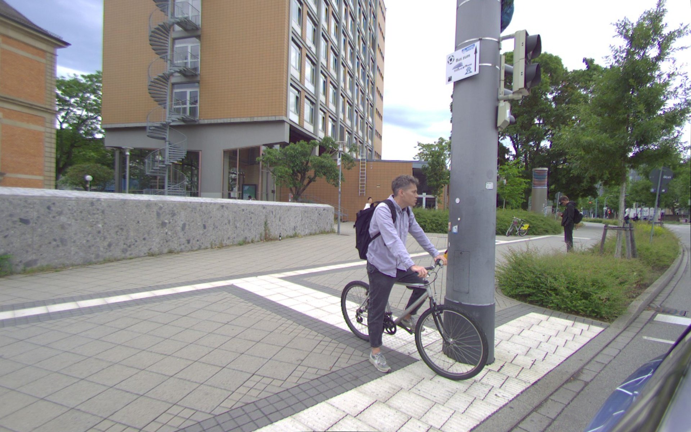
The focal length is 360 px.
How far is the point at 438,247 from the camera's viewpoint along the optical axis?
3.50 metres

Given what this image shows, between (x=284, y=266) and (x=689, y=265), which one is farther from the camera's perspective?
(x=689, y=265)

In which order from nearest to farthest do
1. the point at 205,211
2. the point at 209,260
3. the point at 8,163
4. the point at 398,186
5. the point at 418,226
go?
1. the point at 398,186
2. the point at 418,226
3. the point at 209,260
4. the point at 205,211
5. the point at 8,163

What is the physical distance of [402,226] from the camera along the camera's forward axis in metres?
3.36

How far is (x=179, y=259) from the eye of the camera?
7.98 meters

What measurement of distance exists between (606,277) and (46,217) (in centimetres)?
974

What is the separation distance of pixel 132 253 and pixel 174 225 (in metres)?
1.25

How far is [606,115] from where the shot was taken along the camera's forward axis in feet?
34.0

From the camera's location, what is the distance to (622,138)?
29.2 ft

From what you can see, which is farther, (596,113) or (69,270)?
(596,113)

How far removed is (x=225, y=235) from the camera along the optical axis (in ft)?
34.7

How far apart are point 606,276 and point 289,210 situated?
10.3 metres

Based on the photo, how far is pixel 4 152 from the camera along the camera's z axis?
2017cm

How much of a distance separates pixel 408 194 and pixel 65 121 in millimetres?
58063

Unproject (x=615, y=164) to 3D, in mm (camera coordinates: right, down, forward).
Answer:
(7256, -1209, 9450)

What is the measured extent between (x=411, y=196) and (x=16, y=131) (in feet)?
86.9

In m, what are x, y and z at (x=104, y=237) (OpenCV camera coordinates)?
(-4.88, 0.51, 7.38)

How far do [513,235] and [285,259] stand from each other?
1524 cm

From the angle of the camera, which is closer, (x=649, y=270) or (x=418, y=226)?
(x=418, y=226)

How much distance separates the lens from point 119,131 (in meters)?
31.7

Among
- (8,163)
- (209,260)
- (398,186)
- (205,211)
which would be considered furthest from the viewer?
(8,163)

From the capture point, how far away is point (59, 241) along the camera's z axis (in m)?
6.64

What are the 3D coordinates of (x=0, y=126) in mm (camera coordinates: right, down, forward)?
(-19032, -4589, 19968)
